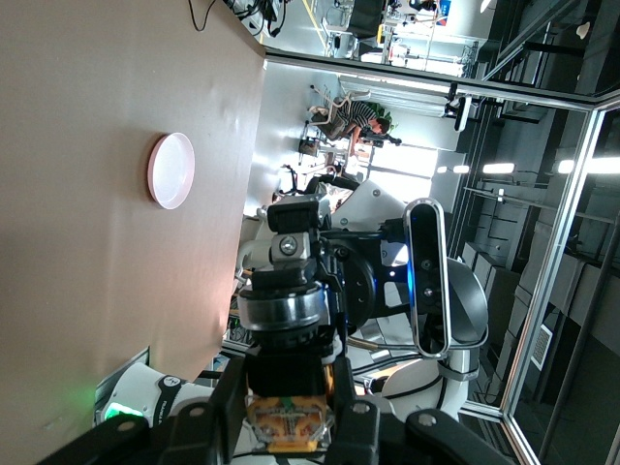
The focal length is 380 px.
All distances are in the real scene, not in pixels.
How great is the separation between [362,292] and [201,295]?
1.10m

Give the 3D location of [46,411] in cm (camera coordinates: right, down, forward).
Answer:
(-48.6, 31.9, 68.0)

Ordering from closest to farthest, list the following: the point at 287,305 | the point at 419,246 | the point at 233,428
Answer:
the point at 233,428, the point at 287,305, the point at 419,246

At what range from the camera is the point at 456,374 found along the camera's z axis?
0.50m

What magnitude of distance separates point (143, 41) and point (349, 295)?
0.72 meters

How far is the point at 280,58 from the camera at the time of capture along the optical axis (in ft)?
4.35

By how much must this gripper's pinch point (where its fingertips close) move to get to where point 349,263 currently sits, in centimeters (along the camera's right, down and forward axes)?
(3.6, -4.3, 10.5)

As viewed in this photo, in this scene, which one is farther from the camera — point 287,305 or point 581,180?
point 581,180

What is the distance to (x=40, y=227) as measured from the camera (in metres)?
0.58

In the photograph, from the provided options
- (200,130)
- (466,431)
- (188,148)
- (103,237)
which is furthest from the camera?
(200,130)

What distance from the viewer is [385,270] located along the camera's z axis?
276 mm

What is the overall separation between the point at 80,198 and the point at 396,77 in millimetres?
1033

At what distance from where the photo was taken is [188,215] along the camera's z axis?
1065 mm

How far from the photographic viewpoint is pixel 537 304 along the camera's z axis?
132.0 centimetres

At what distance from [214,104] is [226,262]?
1.971ft

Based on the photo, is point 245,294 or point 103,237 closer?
point 245,294

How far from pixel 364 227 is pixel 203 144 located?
2.864 ft

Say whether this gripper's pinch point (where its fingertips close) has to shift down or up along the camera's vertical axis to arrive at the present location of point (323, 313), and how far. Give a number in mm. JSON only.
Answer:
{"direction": "up", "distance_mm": 23}

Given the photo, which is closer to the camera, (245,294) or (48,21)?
(245,294)

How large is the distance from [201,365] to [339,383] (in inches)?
55.37

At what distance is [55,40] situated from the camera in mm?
545

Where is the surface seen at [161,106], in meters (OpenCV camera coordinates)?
(-0.337, -0.290, 0.830)

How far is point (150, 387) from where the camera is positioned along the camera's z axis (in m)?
0.89

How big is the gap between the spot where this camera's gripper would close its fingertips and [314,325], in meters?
0.03

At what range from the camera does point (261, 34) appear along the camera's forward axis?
1502 millimetres

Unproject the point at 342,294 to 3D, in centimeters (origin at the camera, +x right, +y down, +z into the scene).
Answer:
(1.9, 3.7, 24.1)

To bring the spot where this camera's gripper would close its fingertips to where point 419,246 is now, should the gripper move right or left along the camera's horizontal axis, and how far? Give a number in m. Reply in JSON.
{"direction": "right", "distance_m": 0.085}
